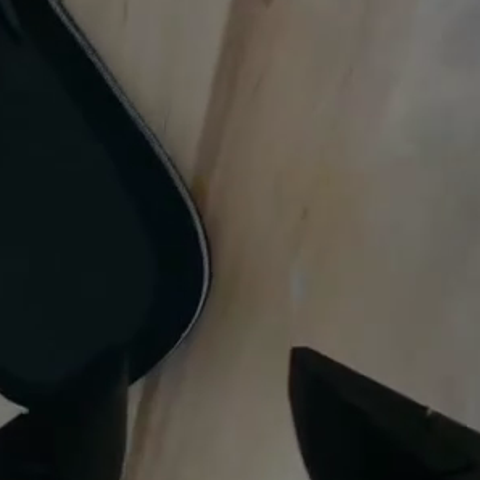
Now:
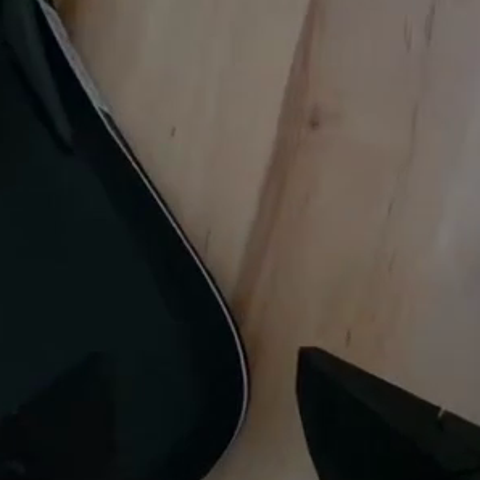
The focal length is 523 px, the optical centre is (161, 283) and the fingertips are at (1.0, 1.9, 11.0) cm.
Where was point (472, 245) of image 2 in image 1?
[418, 121]
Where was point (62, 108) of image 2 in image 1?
out of view
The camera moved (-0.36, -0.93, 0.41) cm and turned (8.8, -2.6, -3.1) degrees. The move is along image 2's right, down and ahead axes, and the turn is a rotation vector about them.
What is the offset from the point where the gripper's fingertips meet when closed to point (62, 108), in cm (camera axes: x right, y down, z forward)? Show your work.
Same point in image 1: out of view, so can't triangulate
Depth by eye: about 15.9 cm
Right of the camera = (x - centre x) * depth / focal length = (62 - 161) * 15.9 / 523 = -3.0 cm
Down from the camera = (y - centre y) * depth / focal length = (108 - 283) * 15.9 / 523 = -5.3 cm
From the fingertips = (right, down, depth) - fingertips = (-3.0, -5.3, 15.9) - (1.0, 1.9, 11.0) = (-4.0, -7.2, 4.9) cm
Between the fingers? no
